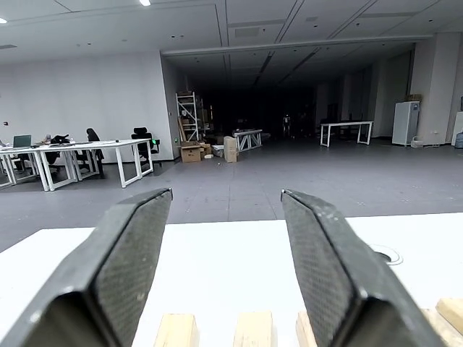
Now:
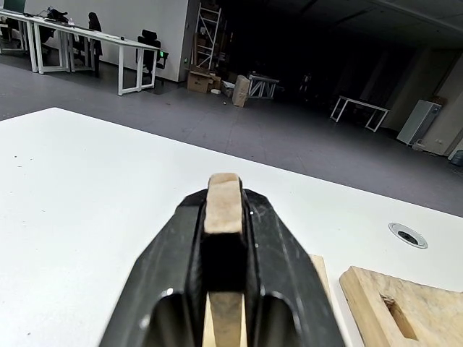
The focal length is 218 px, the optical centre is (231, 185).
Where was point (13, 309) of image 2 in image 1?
out of view
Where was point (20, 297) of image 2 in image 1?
out of view
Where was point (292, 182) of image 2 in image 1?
[259, 233]
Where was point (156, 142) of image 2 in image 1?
hidden
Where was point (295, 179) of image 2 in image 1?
[262, 229]
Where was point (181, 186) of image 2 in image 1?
hidden
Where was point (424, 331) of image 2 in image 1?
out of view
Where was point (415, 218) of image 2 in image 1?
[390, 232]
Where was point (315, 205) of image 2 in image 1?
[279, 252]
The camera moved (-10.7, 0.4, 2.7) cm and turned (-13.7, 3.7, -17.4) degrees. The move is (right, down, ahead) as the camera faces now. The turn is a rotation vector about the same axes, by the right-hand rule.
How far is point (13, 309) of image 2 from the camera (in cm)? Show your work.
Same point in image 1: out of view, so can't triangulate
Depth ≈ 14.5 cm
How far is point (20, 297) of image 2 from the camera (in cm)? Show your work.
Same point in image 1: out of view, so can't triangulate
Depth ≈ 15.3 cm
